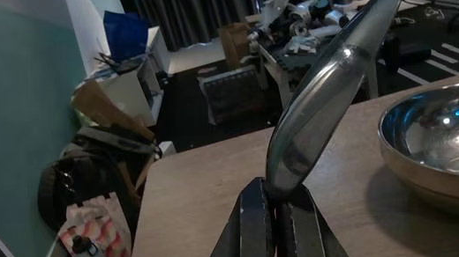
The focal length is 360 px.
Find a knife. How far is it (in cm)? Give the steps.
Pixel: (329, 89)
Opposite edges: (308, 70), (354, 97)
Apparent size = sqrt((354 - 308)**2 + (97 - 70)**2) = 53 px
Actual size ~ 1.2 cm
Depth = focal length * actual size / apparent size = 360 * 1.2 / 53 = 8.2 cm
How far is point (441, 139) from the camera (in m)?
0.33
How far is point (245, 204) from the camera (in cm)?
8.3
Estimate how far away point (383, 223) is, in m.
0.32
